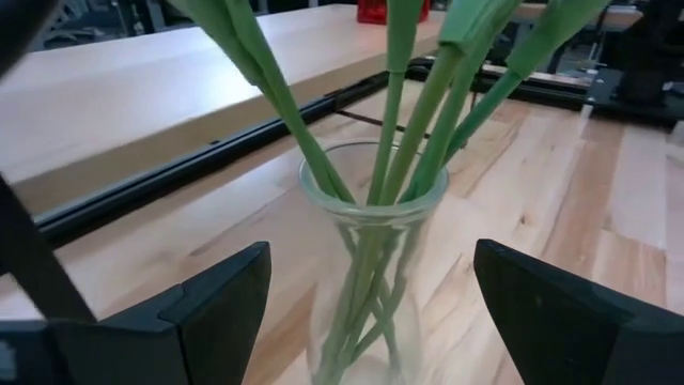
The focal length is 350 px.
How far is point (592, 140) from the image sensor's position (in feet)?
1.439

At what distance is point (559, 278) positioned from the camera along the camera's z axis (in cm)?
7.6

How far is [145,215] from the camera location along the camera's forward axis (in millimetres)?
323

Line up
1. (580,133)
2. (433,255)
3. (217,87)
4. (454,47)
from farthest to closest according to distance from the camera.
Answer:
(580,133) → (433,255) → (217,87) → (454,47)

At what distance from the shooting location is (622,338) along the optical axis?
2.25 inches

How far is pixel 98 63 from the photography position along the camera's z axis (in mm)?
205

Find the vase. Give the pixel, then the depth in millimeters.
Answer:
(368, 266), 115 millimeters

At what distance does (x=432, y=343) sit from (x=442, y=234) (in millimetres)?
106

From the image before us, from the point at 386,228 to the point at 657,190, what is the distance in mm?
389

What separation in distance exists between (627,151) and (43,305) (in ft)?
1.783

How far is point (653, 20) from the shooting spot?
16.85 inches

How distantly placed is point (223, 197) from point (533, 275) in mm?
315

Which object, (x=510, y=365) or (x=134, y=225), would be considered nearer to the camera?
(x=510, y=365)

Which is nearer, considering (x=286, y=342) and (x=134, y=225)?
(x=286, y=342)

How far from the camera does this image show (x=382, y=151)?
10.7 centimetres

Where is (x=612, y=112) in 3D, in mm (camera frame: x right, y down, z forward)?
(390, -120, 496)

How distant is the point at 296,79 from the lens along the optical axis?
0.565ft

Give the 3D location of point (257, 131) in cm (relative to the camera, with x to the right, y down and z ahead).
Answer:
(-11.0, -8.1, 43.6)
